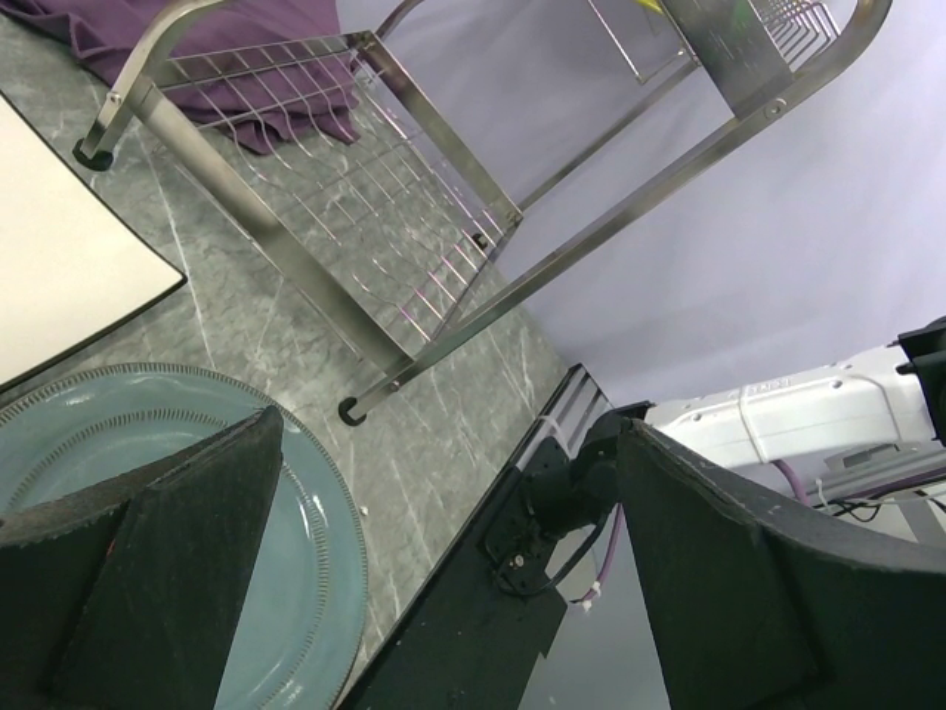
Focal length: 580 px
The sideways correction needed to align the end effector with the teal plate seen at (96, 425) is 189 millimetres to the left.
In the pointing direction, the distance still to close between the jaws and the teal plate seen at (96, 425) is 78 millimetres.
